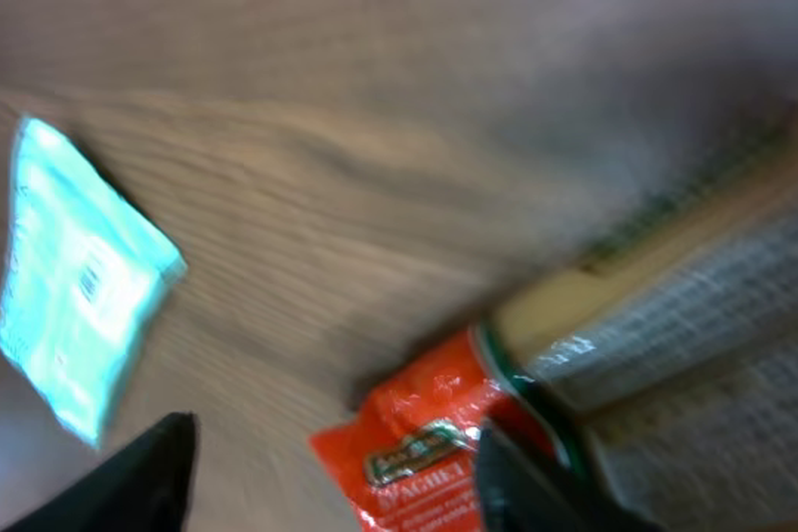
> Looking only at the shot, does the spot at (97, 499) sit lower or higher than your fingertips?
lower
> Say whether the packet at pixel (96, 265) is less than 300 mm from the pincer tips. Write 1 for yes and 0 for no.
1
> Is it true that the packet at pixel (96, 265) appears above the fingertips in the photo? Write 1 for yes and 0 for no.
1
